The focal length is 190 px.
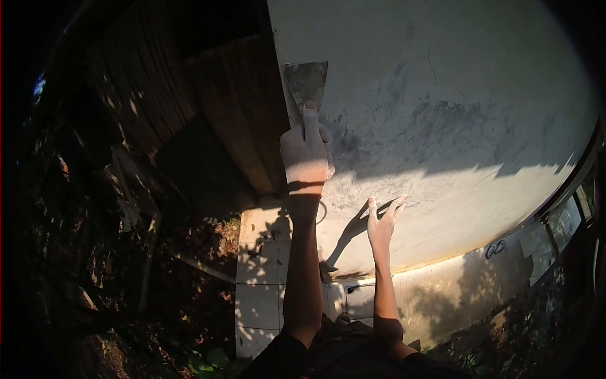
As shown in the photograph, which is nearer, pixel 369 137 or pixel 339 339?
pixel 369 137

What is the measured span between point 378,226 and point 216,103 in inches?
50.21

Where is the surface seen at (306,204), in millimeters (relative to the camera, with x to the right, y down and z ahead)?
(-8, 13, 226)

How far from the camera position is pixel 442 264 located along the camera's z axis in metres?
1.43

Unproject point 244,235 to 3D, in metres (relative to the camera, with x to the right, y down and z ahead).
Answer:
(-0.686, 0.415, 1.829)

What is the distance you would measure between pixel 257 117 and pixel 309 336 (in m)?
1.30

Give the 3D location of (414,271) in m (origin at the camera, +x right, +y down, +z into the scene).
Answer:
(0.875, 0.673, 1.428)

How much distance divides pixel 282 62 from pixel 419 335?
183.9cm

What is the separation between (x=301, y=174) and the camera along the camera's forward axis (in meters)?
0.22

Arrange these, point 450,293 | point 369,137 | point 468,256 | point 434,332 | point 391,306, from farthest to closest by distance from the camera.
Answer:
point 468,256 > point 450,293 > point 434,332 > point 391,306 > point 369,137

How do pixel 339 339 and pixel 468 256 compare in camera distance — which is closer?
pixel 339 339

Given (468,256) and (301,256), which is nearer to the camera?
(301,256)

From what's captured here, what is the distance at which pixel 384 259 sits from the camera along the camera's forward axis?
408 millimetres

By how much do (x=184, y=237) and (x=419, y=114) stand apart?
2.53 metres

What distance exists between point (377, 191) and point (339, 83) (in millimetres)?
286

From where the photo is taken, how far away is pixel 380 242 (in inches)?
16.42

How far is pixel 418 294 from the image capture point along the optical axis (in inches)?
52.22

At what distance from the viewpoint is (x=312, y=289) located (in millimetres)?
278

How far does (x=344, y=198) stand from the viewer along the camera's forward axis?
46.6 cm

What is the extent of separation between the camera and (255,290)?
148.7 centimetres

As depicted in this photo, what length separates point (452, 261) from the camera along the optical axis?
4.654 feet

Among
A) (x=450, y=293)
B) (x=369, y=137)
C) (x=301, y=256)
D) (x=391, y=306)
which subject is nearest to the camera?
(x=301, y=256)

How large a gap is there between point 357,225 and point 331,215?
0.12 metres
